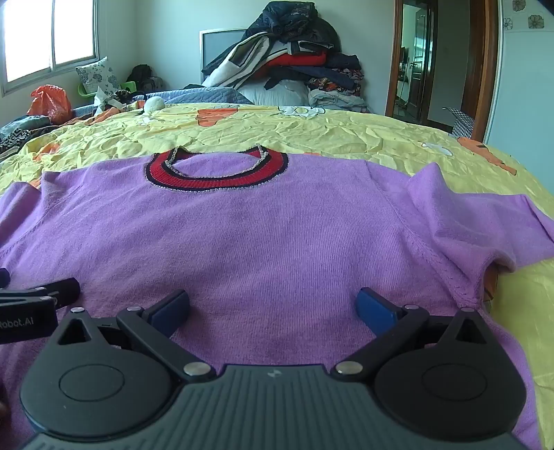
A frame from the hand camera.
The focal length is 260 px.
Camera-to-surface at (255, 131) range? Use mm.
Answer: 397
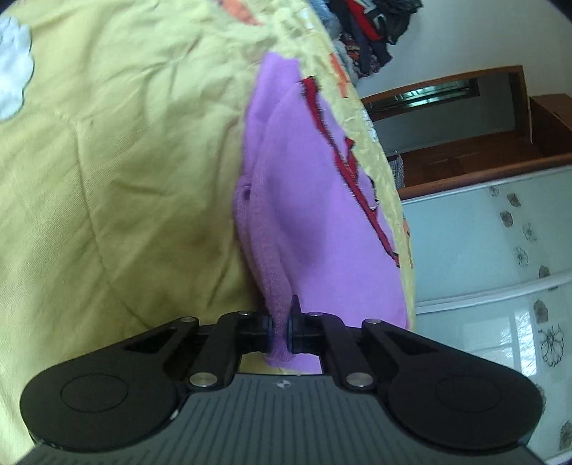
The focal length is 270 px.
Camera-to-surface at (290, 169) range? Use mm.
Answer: 197
